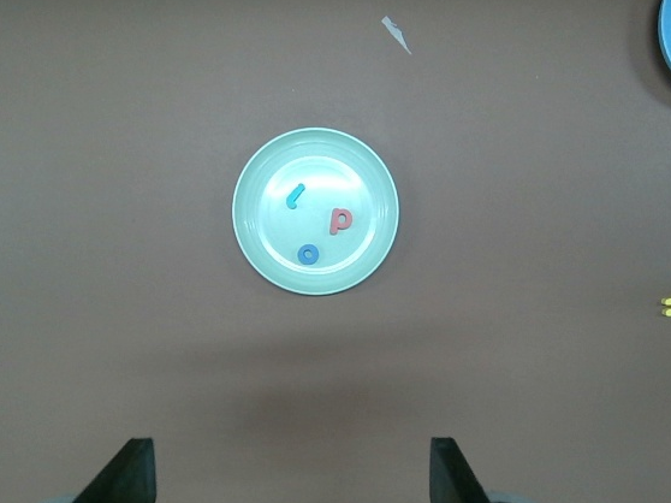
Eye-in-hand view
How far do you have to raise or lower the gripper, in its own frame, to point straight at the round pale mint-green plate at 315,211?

10.0 centimeters up

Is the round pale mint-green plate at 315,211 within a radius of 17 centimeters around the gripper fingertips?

no

